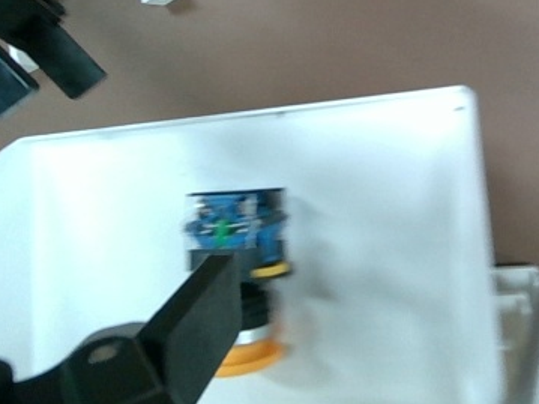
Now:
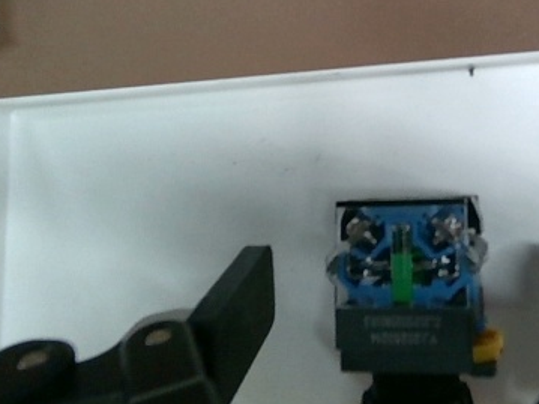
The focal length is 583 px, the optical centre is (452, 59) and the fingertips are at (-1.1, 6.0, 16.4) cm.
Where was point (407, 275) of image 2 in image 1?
[222, 231]
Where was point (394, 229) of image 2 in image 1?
[218, 207]
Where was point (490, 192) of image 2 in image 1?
[293, 185]
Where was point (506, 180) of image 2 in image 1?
[302, 178]
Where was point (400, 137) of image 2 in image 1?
[247, 158]
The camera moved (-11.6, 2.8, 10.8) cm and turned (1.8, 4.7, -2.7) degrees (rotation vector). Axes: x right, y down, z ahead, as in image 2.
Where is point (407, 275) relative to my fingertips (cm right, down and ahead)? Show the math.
In image 1: (222, 231)
Lens distortion: small
Corrected for the turn = (222, 231) rotated by (-1.8, -4.7, 2.7) degrees = (153, 245)
Shift in x = 153 − 407 = -254 px
Pixels from centre = 153 − 452 = -299 px
Depth = (focal length × move right − pixels from centre × move ahead) ÷ shift = (583 × (-11.6) − (-299) × 10.8) ÷ (-254) = (-6762.8 − (-3229.2)) ÷ (-254) = -3533.6 ÷ (-254) = 13.9 cm
Right of the camera = (x − centre x) × depth ÷ focal length = (407 − 452) × 13.9 ÷ 583 = -1.1 cm
Down from the camera = (y − centre y) × depth ÷ focal length = (275 − 59) × 13.9 ÷ 583 = 5.1 cm
Offset = (right, down, depth) − fingertips = (-1.1, 5.1, 13.9) − (-1.1, 6.0, 16.4) = (0.0, -0.9, -2.5) cm
Between the fingers? maybe
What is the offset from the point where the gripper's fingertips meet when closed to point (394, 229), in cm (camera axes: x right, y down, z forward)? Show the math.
In image 1: (218, 207)
Lens distortion: small
Corrected for the turn = (218, 207) rotated by (-1.8, -4.7, 2.7) degrees = (151, 220)
Shift in x = 151 − 394 = -243 px
Pixels from centre = 151 − 452 = -301 px
Depth = (focal length × move right − pixels from centre × move ahead) ÷ shift = (583 × (-11.6) − (-301) × 10.8) ÷ (-243) = (-6762.8 − (-3250.8)) ÷ (-243) = -3512 ÷ (-243) = 14.5 cm
Right of the camera = (x − centre x) × depth ÷ focal length = (394 − 452) × 14.5 ÷ 583 = -1.4 cm
Down from the camera = (y − centre y) × depth ÷ focal length = (229 − 59) × 14.5 ÷ 583 = 4.2 cm
Offset = (right, down, depth) − fingertips = (-1.4, 4.2, 14.5) − (-1.1, 6.0, 16.4) = (-0.3, -1.8, -1.9) cm
Between the fingers? no
